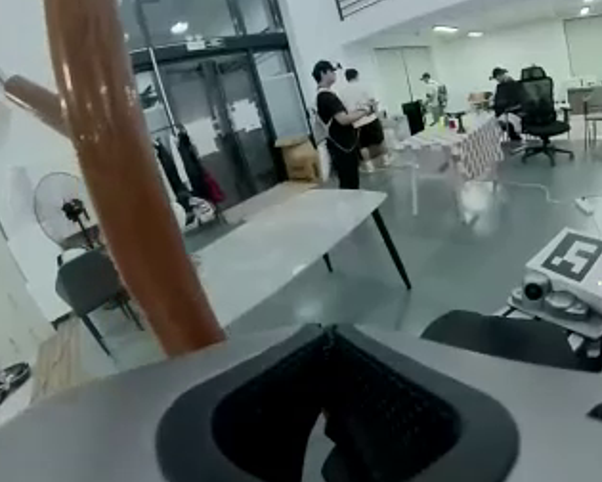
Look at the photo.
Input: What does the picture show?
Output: A tilted view of a large bright room with tables, chairs and several people, with a black and grey device in the foreground.
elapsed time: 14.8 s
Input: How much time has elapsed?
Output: 14.8 s
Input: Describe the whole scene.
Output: The camera looks across an indoor space with a shiny grey floor, pale walls and dark-framed glass doors. A pale table with dark legs stands in the middle, with people standing and sitting beyond it near a table with a patterned cloth. A glossy brown pole crosses the left side, and a white device with a black and white square marker is on the right.
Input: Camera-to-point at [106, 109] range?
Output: 0.1 metres
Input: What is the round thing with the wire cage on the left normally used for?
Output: It is a fan, used to move air and cool people or a room.
